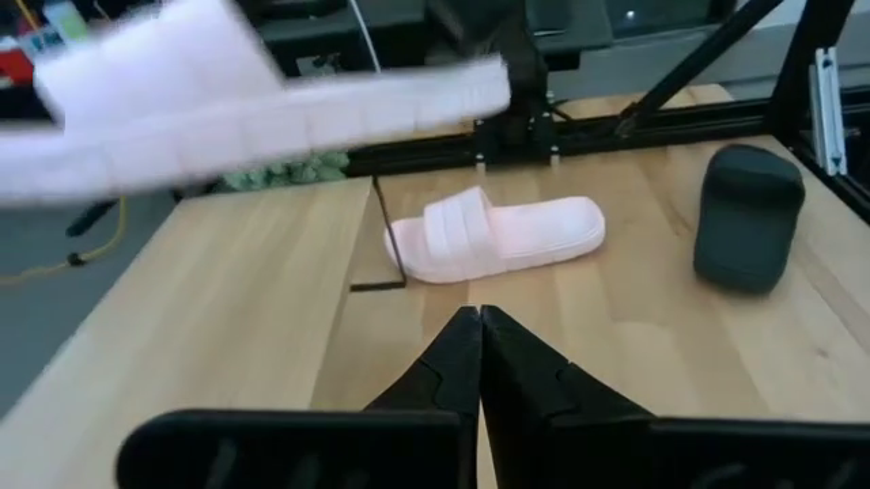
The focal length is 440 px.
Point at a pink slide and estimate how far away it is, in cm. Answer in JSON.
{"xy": [472, 239], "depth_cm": 46.8}
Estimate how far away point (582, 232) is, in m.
0.475
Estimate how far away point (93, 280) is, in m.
1.959
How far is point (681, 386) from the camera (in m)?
0.360
